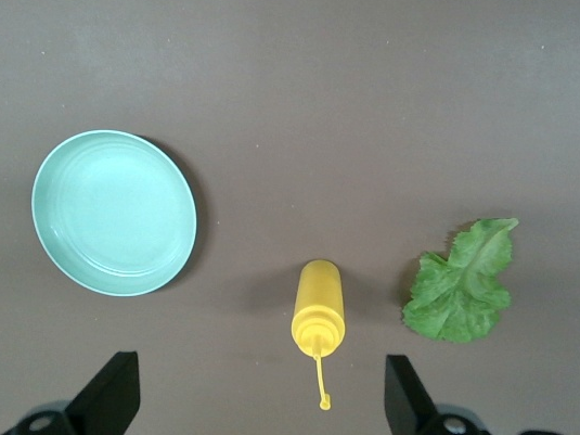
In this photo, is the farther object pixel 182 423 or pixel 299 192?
pixel 182 423

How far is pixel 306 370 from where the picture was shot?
1.764 ft

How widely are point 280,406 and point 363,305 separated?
7.09 inches

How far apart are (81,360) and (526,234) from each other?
0.583 m

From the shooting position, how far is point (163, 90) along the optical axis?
47.2 cm

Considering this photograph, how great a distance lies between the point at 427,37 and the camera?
433 millimetres

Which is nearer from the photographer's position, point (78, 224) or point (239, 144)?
point (239, 144)

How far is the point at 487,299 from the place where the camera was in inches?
18.44

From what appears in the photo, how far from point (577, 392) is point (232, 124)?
20.75 inches

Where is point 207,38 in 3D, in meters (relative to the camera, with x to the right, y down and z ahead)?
(-0.090, -0.196, 0.454)

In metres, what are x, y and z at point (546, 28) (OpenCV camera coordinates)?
(0.263, -0.193, 0.420)

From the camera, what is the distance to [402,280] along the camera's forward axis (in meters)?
0.499

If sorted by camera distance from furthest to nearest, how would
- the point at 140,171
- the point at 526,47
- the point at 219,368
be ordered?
the point at 219,368 > the point at 140,171 > the point at 526,47

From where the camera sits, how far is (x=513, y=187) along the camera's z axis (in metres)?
0.460

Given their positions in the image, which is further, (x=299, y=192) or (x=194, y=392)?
(x=194, y=392)

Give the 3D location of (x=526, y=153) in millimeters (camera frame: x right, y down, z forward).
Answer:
(257, -70, 450)

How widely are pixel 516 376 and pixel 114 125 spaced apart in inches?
22.51

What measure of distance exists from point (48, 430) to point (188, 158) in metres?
0.406

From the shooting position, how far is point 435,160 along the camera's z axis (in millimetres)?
461

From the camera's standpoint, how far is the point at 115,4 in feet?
1.494

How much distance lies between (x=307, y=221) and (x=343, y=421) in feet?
0.897

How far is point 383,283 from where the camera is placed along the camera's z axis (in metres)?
0.501

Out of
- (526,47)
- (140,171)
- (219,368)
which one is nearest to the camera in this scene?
(526,47)
